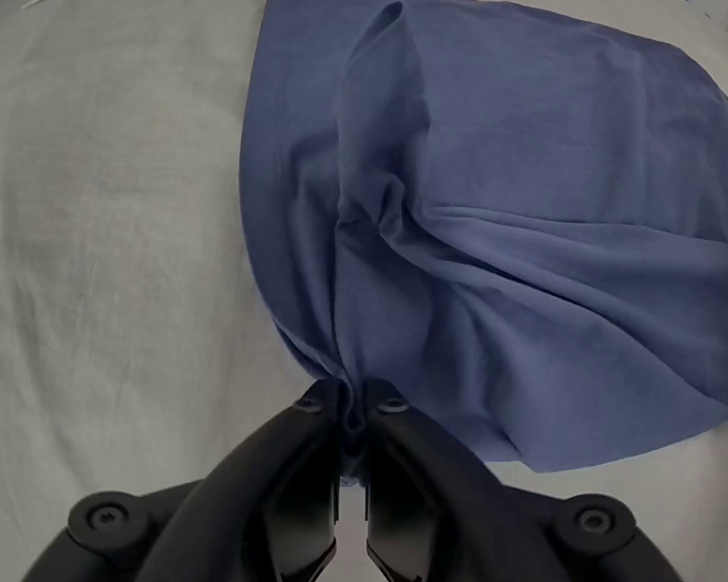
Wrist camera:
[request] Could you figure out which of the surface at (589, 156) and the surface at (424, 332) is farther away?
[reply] the surface at (589, 156)
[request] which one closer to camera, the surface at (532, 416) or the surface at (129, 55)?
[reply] the surface at (532, 416)
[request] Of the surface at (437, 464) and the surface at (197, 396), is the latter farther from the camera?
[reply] yes
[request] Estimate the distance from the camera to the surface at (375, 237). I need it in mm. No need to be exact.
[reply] 132 mm
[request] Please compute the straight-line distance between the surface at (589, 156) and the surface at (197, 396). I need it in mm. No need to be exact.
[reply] 230 mm
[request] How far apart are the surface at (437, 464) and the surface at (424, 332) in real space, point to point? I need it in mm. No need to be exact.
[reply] 63 mm
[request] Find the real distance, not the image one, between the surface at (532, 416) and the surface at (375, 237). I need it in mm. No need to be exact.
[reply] 99 mm
